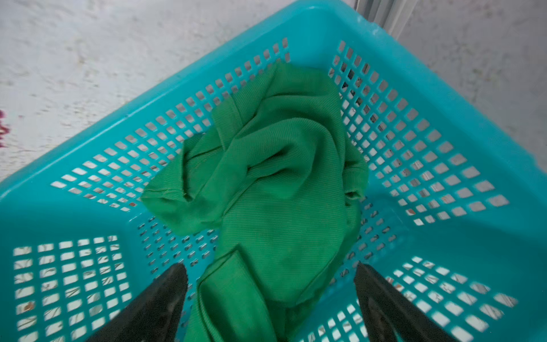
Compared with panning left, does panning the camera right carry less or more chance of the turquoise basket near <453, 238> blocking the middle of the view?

more

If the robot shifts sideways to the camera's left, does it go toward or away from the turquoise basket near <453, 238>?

away from

